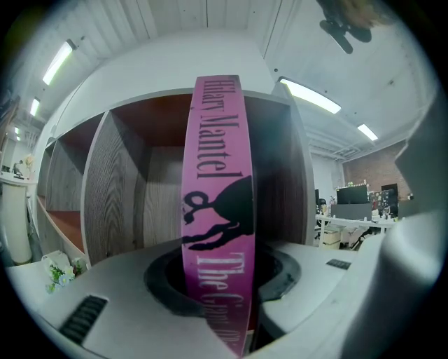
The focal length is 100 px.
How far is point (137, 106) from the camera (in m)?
0.101
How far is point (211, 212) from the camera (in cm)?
6.3
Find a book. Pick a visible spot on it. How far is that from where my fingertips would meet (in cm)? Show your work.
Where the fingertips would meet: at (231, 226), depth ≈ 11.0 cm
Book: at (217, 160), depth ≈ 7.1 cm
Ahead = object depth - fingertip depth = 7.1 - 11.0 = -3.9 cm
Right of the fingertips ≈ -1.3 cm
Down from the fingertips ≈ -6.5 cm
Total distance = √(ahead² + right² + down²) = √((-3.9)² + (-1.3)² + (-6.5)²) = 7.7 cm
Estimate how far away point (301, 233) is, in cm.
8.3
